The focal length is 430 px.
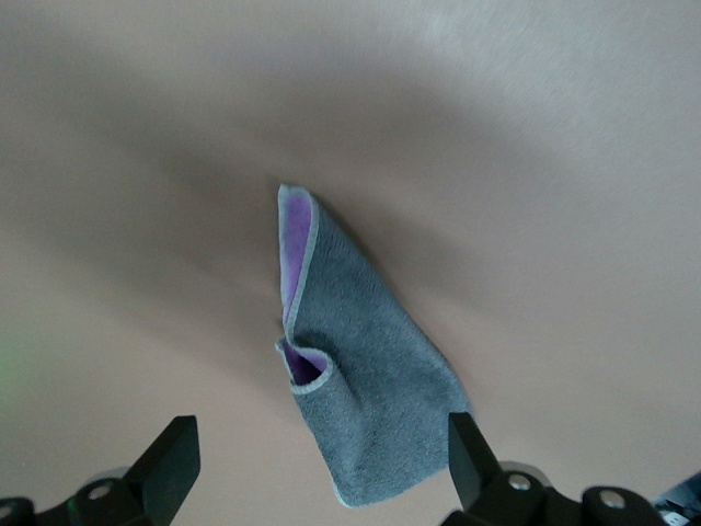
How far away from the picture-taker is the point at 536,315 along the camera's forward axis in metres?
0.26

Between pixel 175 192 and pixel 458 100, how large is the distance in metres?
0.17

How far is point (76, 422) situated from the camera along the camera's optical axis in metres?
0.37

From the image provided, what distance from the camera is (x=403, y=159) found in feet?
0.76

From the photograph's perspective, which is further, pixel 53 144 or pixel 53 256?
pixel 53 256

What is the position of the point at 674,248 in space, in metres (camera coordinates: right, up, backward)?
(0.178, 0.009, -0.233)

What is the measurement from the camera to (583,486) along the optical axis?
1.059 feet

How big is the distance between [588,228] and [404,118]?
11.9cm

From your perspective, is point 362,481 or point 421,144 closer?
point 421,144

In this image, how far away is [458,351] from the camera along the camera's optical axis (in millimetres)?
284

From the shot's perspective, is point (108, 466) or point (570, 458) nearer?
point (570, 458)

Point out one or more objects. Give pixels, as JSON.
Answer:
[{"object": "towel", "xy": [351, 384]}]

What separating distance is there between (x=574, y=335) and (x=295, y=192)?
19.5cm

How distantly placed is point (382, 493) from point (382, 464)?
0.068 feet

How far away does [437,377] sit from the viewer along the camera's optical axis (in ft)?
0.92

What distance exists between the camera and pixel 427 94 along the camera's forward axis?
0.706 ft

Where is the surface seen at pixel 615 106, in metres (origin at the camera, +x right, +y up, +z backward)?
(0.129, 0.078, -0.206)

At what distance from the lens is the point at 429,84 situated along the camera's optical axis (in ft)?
0.70
